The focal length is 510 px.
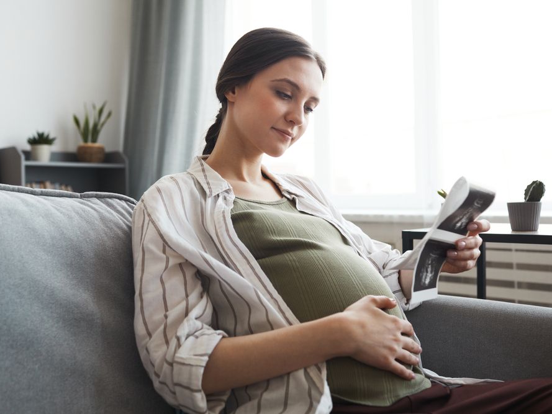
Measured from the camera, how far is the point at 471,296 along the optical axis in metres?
2.35

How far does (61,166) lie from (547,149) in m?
2.69

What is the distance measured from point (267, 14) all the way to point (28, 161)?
1711 millimetres

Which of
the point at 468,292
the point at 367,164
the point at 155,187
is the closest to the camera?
the point at 155,187

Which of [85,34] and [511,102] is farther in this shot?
[85,34]

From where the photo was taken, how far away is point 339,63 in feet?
9.76

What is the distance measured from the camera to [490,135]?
8.00 ft

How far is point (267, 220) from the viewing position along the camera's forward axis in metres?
0.97

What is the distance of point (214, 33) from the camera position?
123 inches

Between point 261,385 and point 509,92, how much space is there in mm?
2104

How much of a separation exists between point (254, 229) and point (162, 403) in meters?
0.33

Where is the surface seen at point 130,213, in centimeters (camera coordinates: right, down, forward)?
(-28, 1, 98)

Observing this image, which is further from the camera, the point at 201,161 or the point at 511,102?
the point at 511,102

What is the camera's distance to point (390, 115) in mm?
2783

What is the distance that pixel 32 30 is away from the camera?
3144 millimetres

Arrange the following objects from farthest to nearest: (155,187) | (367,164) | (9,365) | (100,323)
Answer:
(367,164) > (155,187) > (100,323) > (9,365)

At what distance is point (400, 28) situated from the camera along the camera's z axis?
8.95ft

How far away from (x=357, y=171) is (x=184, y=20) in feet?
4.69

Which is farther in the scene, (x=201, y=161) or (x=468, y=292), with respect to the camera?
(x=468, y=292)

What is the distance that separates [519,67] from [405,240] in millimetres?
1208

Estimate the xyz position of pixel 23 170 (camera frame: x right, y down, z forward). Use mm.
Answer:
(-1416, -206, 2841)

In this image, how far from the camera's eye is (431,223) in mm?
2441

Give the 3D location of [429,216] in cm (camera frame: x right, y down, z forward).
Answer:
(73, 4, 243)
